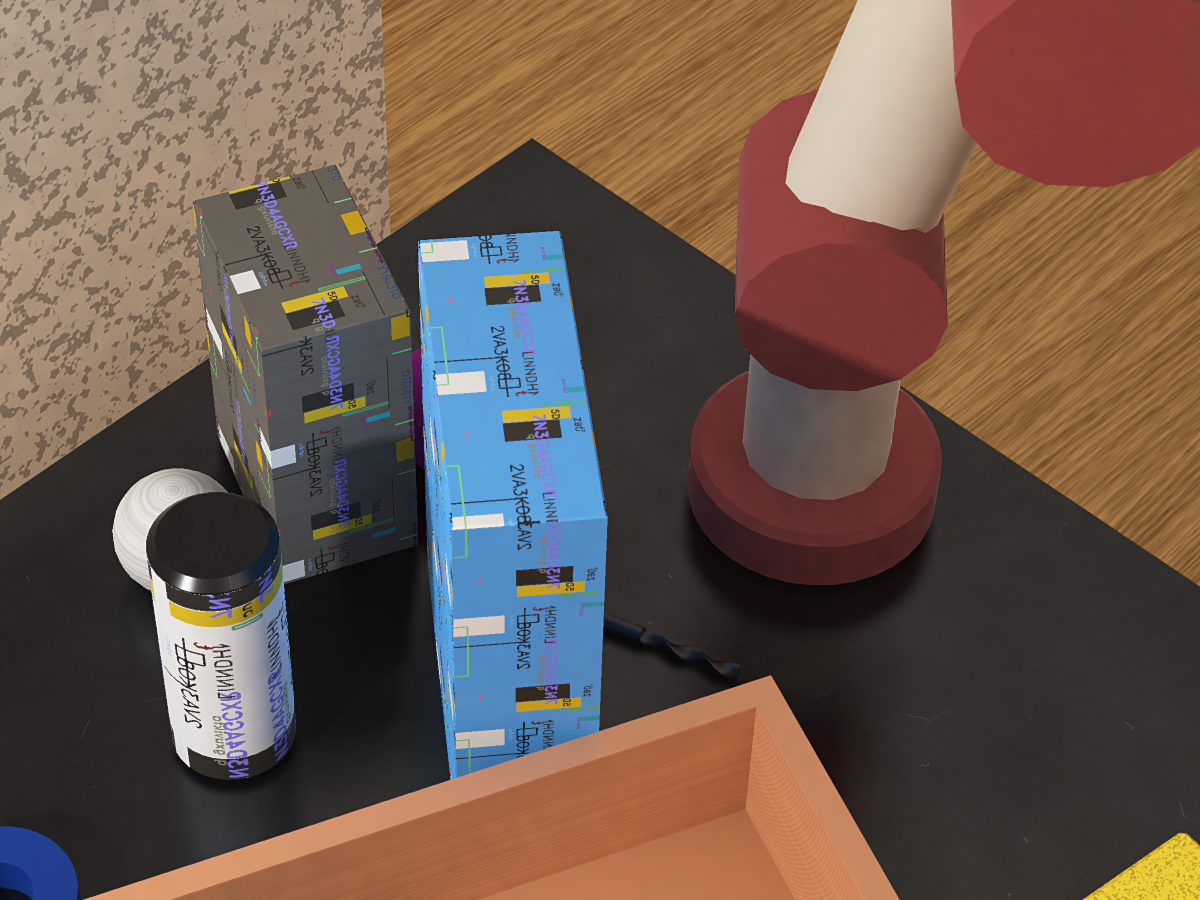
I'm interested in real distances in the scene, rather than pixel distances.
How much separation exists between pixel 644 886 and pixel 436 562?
16.0 centimetres

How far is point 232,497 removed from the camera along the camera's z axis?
1.19 m

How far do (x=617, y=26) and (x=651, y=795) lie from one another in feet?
5.06

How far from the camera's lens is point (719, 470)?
1.34 meters

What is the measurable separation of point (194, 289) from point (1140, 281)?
1091 millimetres

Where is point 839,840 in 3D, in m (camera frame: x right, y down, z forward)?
(0.094, 0.153, 1.158)

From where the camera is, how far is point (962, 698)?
4.264 feet

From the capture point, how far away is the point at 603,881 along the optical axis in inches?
48.35

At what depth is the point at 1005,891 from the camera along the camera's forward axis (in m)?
1.23

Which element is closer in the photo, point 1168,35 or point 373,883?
point 1168,35

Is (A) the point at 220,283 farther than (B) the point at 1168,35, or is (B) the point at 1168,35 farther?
(A) the point at 220,283

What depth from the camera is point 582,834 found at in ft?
3.99

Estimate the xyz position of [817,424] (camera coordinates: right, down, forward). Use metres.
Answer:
(0.095, -0.011, 1.292)

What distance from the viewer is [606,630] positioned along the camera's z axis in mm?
1317

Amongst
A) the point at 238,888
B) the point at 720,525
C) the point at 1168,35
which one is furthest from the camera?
the point at 720,525

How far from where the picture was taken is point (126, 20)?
144.3 cm

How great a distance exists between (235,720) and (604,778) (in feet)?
0.52
